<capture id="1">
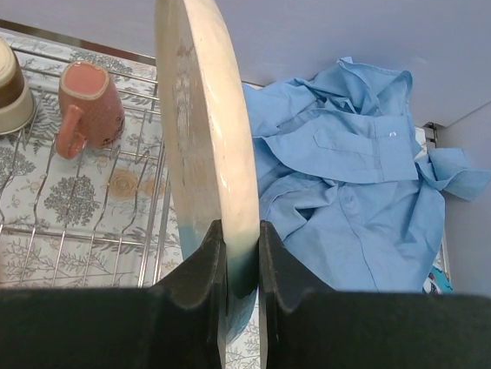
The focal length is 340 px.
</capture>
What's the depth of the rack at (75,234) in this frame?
399mm

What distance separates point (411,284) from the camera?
446mm

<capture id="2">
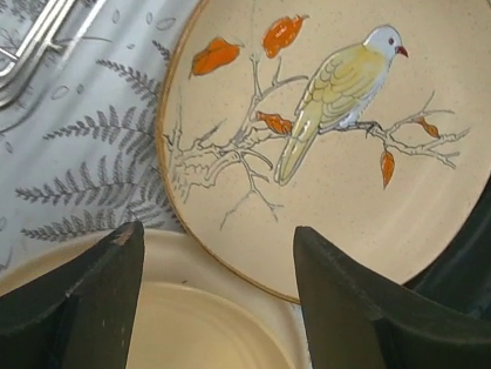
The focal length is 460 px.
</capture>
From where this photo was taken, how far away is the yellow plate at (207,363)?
248mm

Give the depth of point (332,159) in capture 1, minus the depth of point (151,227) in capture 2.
252mm

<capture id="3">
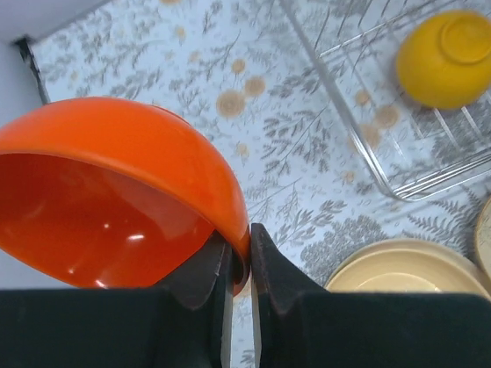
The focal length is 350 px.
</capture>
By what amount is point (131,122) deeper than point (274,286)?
26mm

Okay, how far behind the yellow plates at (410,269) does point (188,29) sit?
113mm

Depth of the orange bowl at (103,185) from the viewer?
162mm

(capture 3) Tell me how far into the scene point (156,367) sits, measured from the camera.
38mm

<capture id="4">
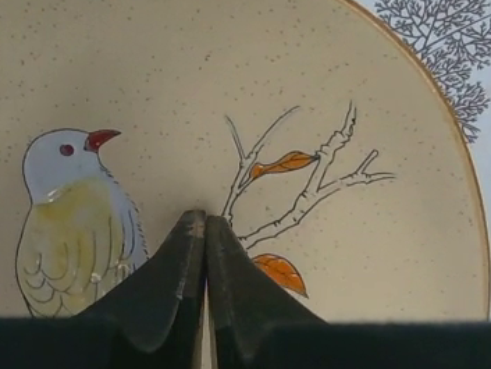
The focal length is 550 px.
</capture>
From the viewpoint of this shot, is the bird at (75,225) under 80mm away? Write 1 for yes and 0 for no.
0

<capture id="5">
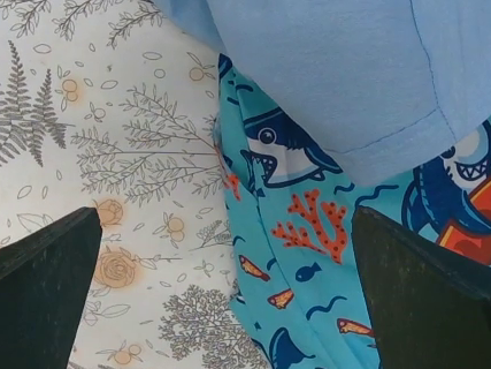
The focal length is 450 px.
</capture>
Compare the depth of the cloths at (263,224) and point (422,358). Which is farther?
the cloths at (263,224)

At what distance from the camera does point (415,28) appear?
185mm

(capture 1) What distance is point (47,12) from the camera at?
438mm

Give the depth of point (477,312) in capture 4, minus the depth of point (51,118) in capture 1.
-250mm

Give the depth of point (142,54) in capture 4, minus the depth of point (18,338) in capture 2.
68mm

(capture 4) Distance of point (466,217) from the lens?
164mm

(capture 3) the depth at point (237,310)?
435mm

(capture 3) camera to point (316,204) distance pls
438mm

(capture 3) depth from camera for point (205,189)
107mm

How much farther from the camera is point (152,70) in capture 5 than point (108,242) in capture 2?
147mm

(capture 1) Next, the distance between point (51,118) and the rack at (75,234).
150mm

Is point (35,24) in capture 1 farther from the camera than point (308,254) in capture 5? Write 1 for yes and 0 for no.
1

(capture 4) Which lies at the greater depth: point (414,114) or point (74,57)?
point (414,114)

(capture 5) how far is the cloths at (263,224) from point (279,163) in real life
36mm

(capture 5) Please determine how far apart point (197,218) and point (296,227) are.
76mm

